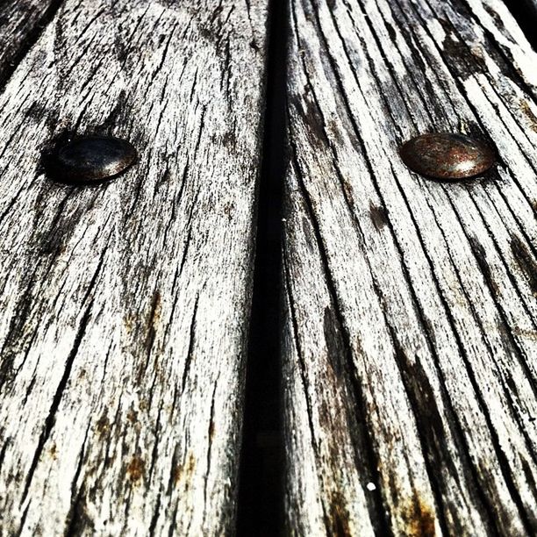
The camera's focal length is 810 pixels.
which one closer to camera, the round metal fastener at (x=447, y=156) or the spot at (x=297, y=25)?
the round metal fastener at (x=447, y=156)
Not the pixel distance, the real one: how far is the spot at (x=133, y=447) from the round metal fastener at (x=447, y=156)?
about 3.8 inches
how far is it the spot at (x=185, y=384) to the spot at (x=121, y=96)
about 3.5 inches
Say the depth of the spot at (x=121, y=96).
about 8.0 inches
